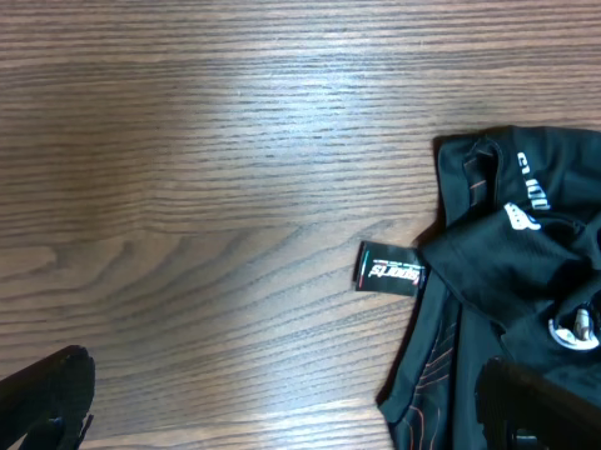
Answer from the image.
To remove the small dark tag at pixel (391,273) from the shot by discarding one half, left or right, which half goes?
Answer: Right
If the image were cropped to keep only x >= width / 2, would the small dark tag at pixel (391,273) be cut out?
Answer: No
